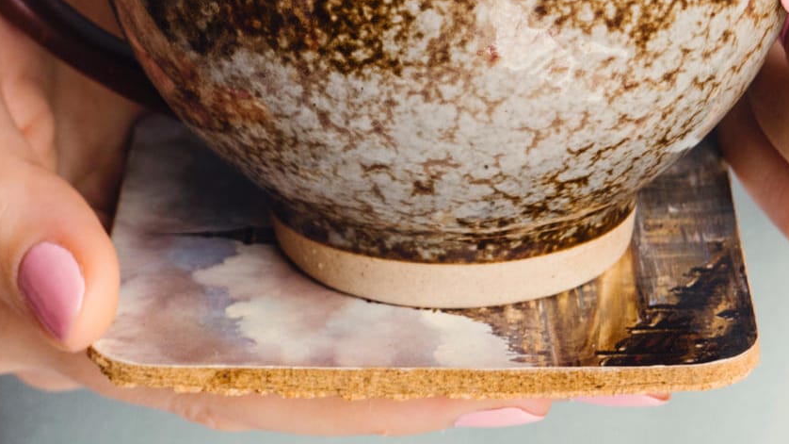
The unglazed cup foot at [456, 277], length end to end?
2.1 inches

